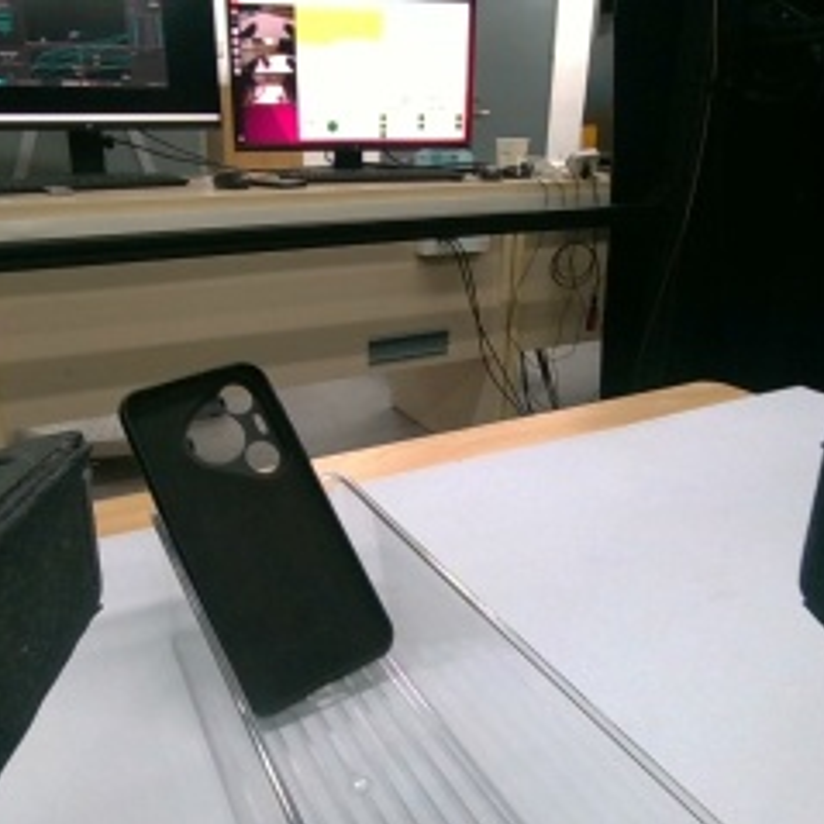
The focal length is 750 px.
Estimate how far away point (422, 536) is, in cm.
47.4
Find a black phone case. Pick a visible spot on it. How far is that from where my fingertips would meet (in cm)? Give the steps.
Where the fingertips would meet: at (431, 462), depth ~ 11.4 cm
Black phone case: at (256, 532), depth ~ 35.8 cm
Ahead = object depth - fingertip depth = 35.8 - 11.4 = 24.4 cm
Right of the fingertips ~ -6.3 cm
Down from the fingertips ~ 5.0 cm
Distance = sqrt(ahead**2 + right**2 + down**2) = sqrt(24.4**2 + (-6.3)**2 + 5.0**2) = 25.7 cm
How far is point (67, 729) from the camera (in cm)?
32.2
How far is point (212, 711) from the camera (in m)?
0.33
